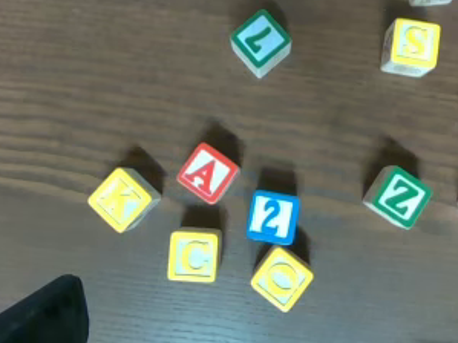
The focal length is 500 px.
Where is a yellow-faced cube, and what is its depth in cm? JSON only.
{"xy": [284, 274], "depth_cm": 30.9}
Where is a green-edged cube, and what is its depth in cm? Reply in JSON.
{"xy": [259, 39], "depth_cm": 32.5}
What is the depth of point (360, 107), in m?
0.351
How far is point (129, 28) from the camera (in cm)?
35.6
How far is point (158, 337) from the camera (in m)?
0.334
